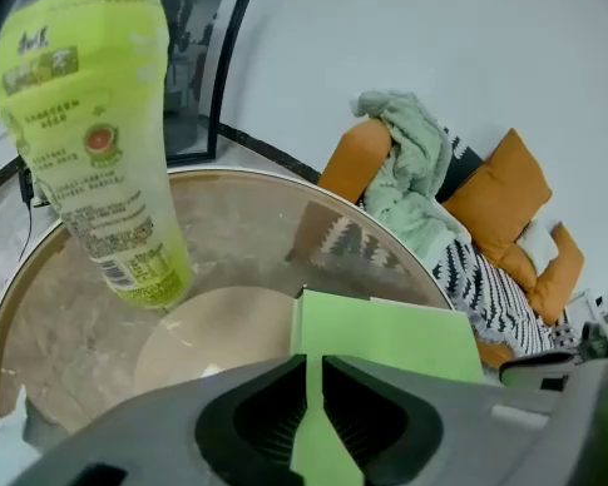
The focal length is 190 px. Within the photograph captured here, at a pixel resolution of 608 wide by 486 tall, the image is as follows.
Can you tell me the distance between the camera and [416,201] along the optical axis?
1.654 ft

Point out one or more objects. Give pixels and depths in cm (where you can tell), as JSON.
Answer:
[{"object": "bottle", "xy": [92, 137]}, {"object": "book", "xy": [386, 335], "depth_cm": 14.3}]

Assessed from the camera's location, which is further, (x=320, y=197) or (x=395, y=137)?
(x=395, y=137)

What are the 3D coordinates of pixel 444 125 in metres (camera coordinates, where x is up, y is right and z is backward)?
(0.550, 0.615, -0.665)

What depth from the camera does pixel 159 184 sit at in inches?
3.05

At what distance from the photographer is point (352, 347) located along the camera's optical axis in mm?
131

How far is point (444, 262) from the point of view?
45.1 cm

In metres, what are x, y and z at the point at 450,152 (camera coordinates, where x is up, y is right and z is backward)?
(0.303, 0.456, -0.481)

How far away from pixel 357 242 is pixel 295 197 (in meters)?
0.12

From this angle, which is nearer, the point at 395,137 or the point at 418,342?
the point at 418,342

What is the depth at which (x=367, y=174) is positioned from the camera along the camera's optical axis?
0.39 metres

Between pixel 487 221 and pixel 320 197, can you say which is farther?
pixel 487 221

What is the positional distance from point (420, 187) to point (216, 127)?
967 mm

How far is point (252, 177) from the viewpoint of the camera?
270 millimetres

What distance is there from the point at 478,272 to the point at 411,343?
0.59 meters

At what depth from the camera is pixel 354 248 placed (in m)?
0.27

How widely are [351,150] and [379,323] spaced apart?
1.040 ft

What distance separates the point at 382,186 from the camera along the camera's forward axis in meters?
0.44
